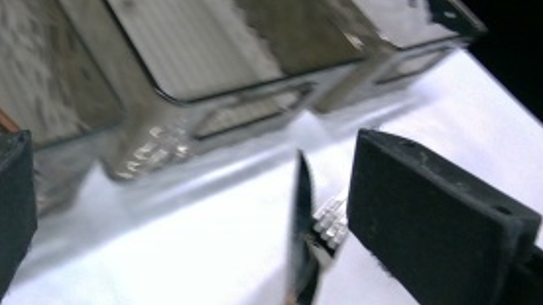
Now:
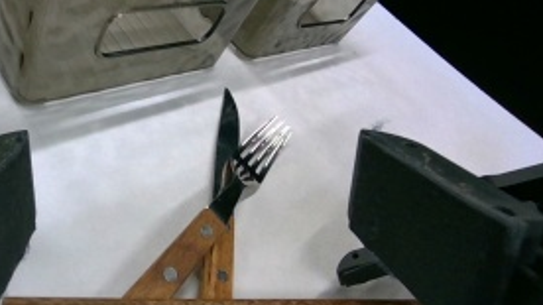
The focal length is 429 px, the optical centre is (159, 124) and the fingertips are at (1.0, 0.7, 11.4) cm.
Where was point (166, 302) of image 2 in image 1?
out of view
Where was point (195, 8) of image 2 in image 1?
[287, 92]
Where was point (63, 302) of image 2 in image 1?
out of view
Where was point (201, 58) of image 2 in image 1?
[280, 122]
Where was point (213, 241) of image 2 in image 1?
out of view
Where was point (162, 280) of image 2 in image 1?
out of view
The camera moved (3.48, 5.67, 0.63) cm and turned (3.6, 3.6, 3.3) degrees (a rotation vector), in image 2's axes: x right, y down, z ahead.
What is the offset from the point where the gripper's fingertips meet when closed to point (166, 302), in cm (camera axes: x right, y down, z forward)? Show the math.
In image 1: out of view, so can't triangulate
Estimated depth ≈ 16.9 cm
Right of the camera = (x - centre x) * depth / focal length = (166 - 159) * 16.9 / 429 = 0.3 cm
Down from the camera = (y - centre y) * depth / focal length = (302 - 124) * 16.9 / 429 = 7.0 cm
From the fingertips = (right, down, depth) - fingertips = (0.3, 7.0, 16.9) - (1.0, 0.7, 11.4) = (-0.7, 6.3, 5.5) cm
Would closing now pinch that exact spot? no
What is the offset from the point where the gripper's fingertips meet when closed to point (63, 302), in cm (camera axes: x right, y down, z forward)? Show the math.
In image 1: out of view, so can't triangulate
Estimated depth ≈ 15.5 cm
Right of the camera = (x - centre x) * depth / focal length = (63 - 159) * 15.5 / 429 = -3.5 cm
Down from the camera = (y - centre y) * depth / focal length = (302 - 124) * 15.5 / 429 = 6.4 cm
From the fingertips = (right, down, depth) - fingertips = (-3.5, 6.4, 15.5) - (1.0, 0.7, 11.4) = (-4.5, 5.7, 4.1) cm
Would closing now pinch that exact spot? no
